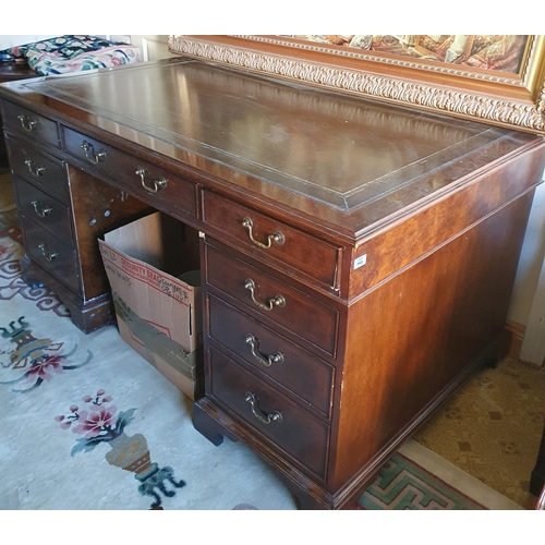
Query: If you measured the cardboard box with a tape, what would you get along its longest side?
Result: It measures roughly 1.7 feet.
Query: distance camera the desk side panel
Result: Its depth is about 6.9 feet.
